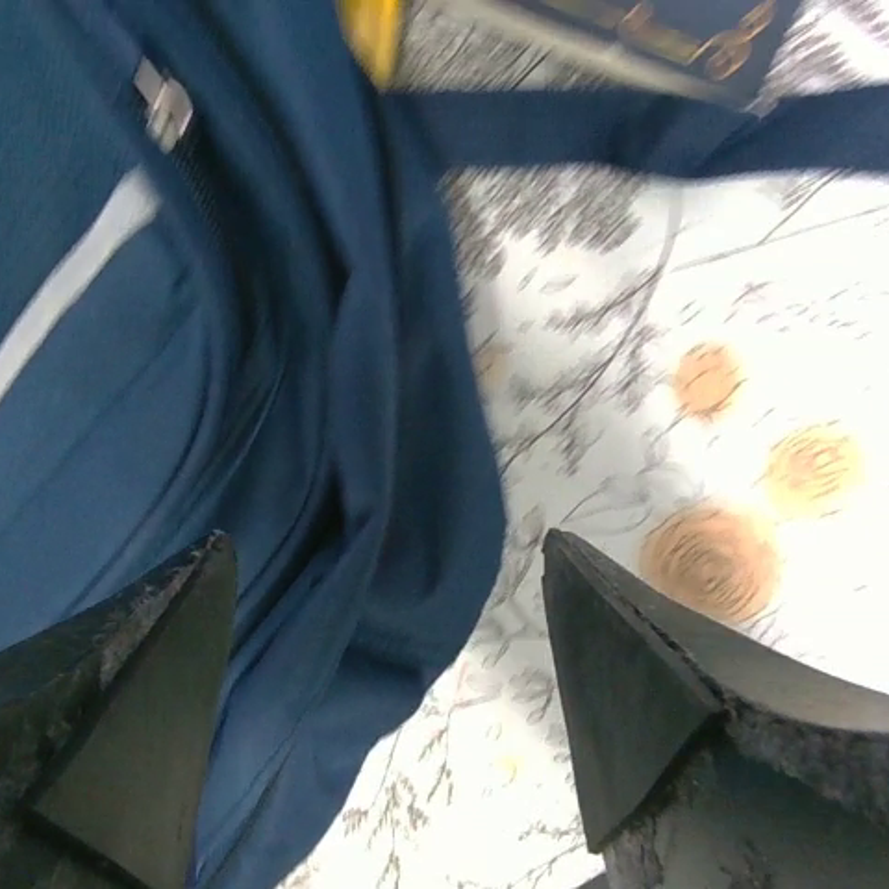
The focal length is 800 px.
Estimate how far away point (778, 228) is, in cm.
22.2
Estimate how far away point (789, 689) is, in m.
0.075
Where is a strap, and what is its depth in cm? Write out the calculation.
Location: (871, 128)
Endpoints: (676, 97), (676, 176)
Size in pixels = 176 - 97 = 79 px
True size ~ 2.1 cm
Distance = focal length * true size / size in pixels = 800 * 2.1 / 79 = 21.3 cm
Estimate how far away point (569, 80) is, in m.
0.234
